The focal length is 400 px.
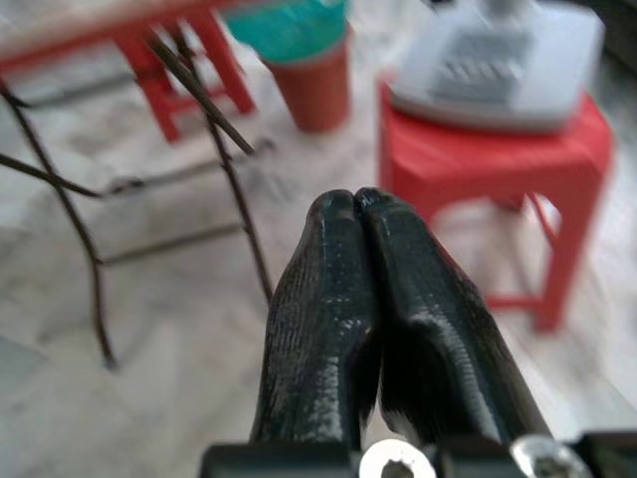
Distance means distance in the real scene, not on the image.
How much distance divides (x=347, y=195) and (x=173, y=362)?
3.066 ft

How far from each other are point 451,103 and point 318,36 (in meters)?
0.636

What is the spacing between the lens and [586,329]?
2.613ft

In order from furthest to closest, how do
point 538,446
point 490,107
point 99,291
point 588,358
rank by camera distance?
1. point 99,291
2. point 588,358
3. point 490,107
4. point 538,446

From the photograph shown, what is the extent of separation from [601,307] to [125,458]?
3.288ft

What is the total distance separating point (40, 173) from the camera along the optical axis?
83.4cm

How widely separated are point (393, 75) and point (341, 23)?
1.858 feet

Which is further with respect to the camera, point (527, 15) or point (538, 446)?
point (527, 15)

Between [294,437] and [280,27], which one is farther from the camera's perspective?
[280,27]

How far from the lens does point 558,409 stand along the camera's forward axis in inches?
28.67

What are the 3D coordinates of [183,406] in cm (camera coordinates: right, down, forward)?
(-27.6, 35.6, 85.2)

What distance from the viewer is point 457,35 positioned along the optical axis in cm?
56.8

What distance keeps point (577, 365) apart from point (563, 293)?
170 millimetres

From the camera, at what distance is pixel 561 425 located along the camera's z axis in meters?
0.714

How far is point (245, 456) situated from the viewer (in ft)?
0.186

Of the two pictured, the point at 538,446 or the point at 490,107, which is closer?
the point at 538,446

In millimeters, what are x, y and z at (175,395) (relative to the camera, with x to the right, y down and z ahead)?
(-298, 339, 868)

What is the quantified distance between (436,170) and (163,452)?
2.443ft

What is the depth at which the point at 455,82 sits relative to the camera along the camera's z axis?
20.62 inches

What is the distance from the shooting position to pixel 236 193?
879 millimetres

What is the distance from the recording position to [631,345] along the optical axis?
2.515 ft

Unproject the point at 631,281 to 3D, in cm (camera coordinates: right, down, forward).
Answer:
(64.7, 9.1, 82.7)

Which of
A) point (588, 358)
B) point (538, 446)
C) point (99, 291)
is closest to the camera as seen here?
point (538, 446)
